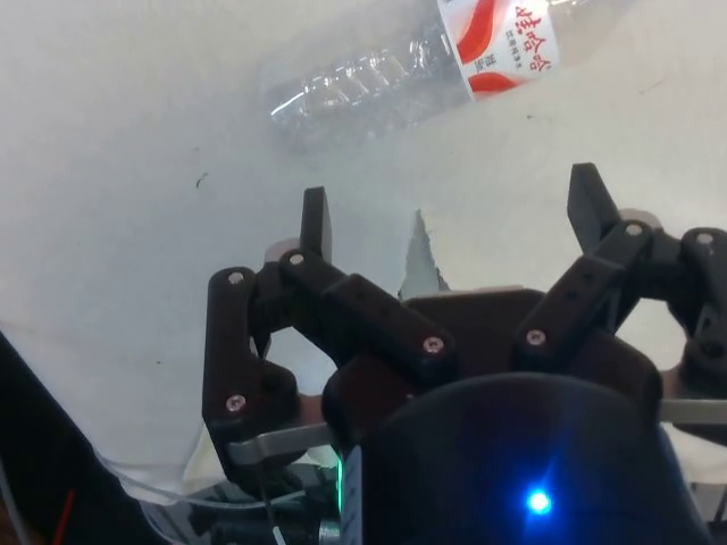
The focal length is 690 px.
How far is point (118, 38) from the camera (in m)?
0.41
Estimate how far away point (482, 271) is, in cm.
53.5
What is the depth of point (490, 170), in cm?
47.2
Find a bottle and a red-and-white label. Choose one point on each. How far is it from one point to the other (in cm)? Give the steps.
Bottle: at (394, 63), depth ≈ 36.6 cm
Red-and-white label: at (503, 42), depth ≈ 34.3 cm
Gap in the image plane ≈ 5.3 cm
Depth gap = 36.6 − 34.3 = 2.3 cm
Straight-line distance = √(gap in the image plane² + depth gap²) = √(5.3² + 2.3²) = 5.8 cm
